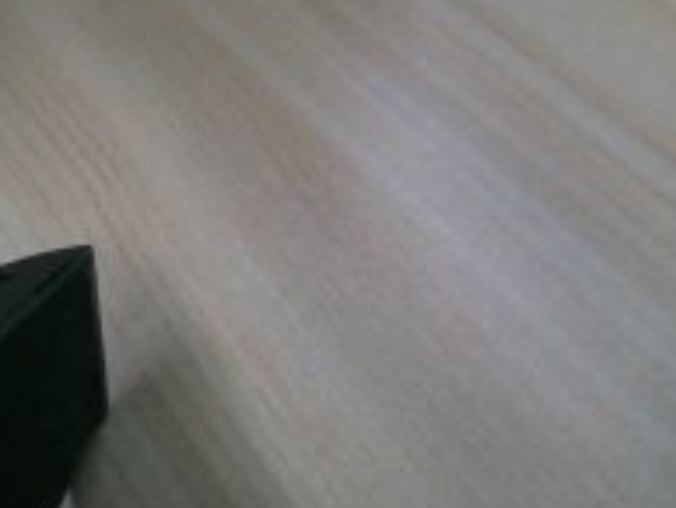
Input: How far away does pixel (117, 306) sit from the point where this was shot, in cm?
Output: Somewhere near 10.7 centimeters.
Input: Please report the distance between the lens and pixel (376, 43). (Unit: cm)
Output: Close to 12.4 centimeters.
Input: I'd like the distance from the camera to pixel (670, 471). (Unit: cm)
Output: About 9.3 centimeters.
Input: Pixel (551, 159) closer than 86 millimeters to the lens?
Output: No
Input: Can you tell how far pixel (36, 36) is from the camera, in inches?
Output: Looks like 5.1 inches.
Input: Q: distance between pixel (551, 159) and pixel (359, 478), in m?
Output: The distance is about 0.054 meters.
